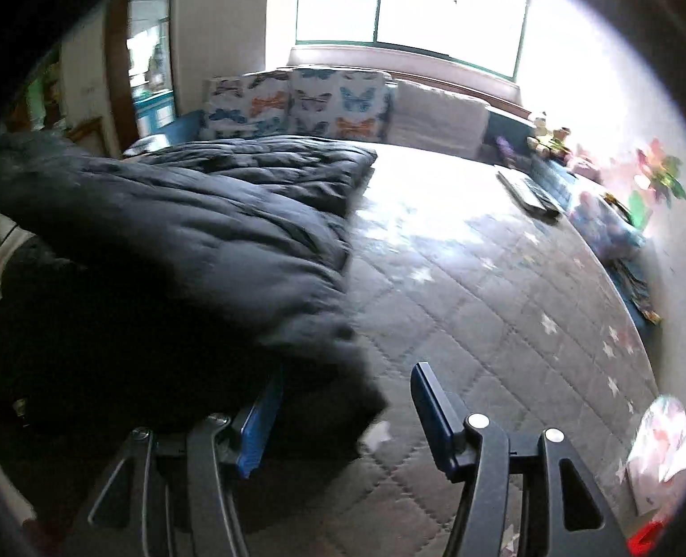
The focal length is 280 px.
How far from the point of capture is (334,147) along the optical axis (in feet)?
1.272

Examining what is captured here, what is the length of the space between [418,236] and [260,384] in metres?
0.248

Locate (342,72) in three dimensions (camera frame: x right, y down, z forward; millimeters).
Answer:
(-7, -1349, 1406)

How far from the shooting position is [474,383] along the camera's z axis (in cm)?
17.2

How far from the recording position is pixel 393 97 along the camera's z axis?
1496 millimetres

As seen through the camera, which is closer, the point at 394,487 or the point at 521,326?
the point at 394,487

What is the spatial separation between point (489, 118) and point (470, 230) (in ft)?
6.433

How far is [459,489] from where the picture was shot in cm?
11.4

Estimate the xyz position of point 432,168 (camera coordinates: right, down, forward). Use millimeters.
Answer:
(167, -207, 462)

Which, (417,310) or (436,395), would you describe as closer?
(436,395)

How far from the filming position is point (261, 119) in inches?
61.46

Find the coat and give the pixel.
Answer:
[202,262]

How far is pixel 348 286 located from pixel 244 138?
1.815 m

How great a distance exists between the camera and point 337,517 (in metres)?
0.103

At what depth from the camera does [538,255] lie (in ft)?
0.996

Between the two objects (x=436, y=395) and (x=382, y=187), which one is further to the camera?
(x=382, y=187)

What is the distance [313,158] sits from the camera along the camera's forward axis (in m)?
0.352

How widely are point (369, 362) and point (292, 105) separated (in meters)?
1.837
